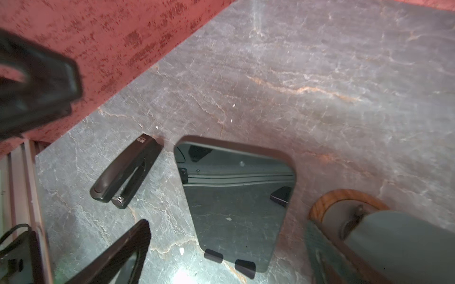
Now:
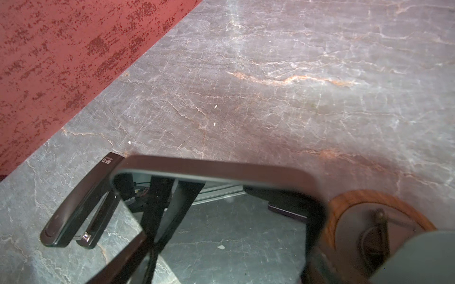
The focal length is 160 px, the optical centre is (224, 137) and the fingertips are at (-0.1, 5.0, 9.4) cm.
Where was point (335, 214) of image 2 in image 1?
[324, 205]
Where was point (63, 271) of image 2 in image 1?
[100, 223]
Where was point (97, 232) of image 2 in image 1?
[128, 196]
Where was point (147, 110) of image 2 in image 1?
[174, 102]
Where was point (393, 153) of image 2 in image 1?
[381, 164]
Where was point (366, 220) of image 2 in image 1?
[348, 213]
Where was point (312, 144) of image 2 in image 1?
[314, 148]
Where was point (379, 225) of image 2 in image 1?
[357, 217]
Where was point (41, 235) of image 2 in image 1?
[91, 190]
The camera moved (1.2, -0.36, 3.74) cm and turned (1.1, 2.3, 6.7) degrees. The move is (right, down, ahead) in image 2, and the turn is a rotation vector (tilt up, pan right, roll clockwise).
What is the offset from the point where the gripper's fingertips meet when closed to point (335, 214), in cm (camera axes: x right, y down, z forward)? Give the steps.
Match in image 1: (324, 205)
Lens distortion: small
Without the rotation = (324, 205) rotated by (-1.1, -2.3, -6.7) degrees = (323, 195)
Disparity in y = 195 - 214 = -19 px
Pixels from centre = 195 - 137 = 58 px
Depth = (focal length × move down - pixels from centre × move ahead) / disparity = (160 × (-0.36) - 58 × 3.74) / (-19) = (-57.6 - 216.92) / (-19) = -274.52 / (-19) = 14.4 cm
Right of the camera ≈ 9.9 cm
Down from the camera ≈ 6.5 cm
Offset = (right, down, depth) - fingertips = (9.9, 6.5, 14.4) - (-0.1, 5.0, 9.4) = (10.0, 1.5, 5.0) cm
Is that point where the fingertips would close? no
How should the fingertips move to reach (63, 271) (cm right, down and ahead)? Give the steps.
Match in image 1: (100, 223)
Lens distortion: small
Without the rotation = (100, 223) rotated by (-1.1, -2.3, -6.7) degrees = (100, 245)
Disparity in x = 100 - 63 = 37 px
Pixels from centre = 100 - 224 = -124 px
Depth = (focal length × move right - pixels from centre × move ahead) / disparity = (160 × 1.2 - (-124) × 3.74) / 37 = (192 - (-463.76)) / 37 = 655.76 / 37 = 17.7 cm
Right of the camera ≈ -17.9 cm
Down from the camera ≈ 13.9 cm
Offset = (right, down, depth) - fingertips = (-17.9, 13.9, 17.7) - (-0.1, 5.0, 9.4) = (-17.8, 8.9, 8.3) cm
Is that point where the fingertips would close? no
